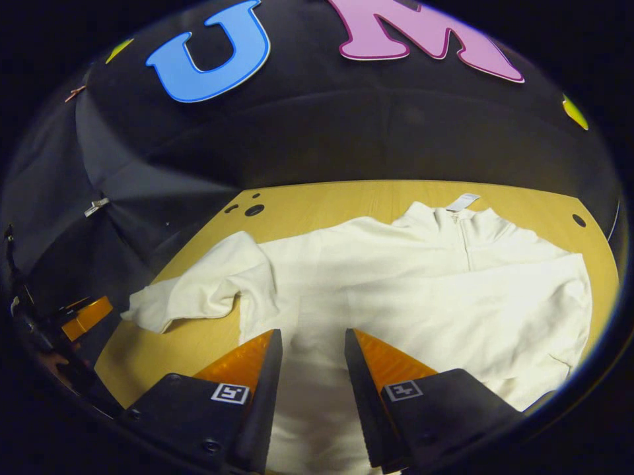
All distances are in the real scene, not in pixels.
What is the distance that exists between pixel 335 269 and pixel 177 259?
169 millimetres

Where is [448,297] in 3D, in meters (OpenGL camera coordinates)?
(0.066, -0.033, -0.087)

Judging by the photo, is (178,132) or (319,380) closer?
(319,380)

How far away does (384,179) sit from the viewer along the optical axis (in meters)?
0.206

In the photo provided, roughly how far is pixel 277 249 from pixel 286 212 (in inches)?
2.32

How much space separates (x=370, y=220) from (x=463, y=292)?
0.290ft

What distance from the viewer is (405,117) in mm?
135

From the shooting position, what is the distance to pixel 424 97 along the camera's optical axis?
0.112 m

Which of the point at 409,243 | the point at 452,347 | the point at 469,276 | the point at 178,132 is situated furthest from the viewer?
the point at 178,132

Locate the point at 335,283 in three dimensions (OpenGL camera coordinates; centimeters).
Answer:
(1.1, -3.0, -11.8)

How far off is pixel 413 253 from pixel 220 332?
12.9 centimetres

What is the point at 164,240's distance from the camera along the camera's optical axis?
0.821ft

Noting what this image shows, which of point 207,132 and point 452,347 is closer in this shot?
point 452,347

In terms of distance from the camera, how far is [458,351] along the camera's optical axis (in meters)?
0.062

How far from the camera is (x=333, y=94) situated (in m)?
0.131

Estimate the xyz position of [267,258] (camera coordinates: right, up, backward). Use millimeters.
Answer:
(-35, -17, -147)

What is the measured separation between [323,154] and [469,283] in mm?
175

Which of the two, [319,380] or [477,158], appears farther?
[477,158]

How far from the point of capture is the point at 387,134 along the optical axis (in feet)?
0.513

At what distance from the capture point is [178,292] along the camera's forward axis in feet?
0.408

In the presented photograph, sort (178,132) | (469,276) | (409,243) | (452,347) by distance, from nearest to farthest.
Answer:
(452,347), (469,276), (409,243), (178,132)

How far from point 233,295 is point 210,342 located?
0.124 feet

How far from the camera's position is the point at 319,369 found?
79 mm
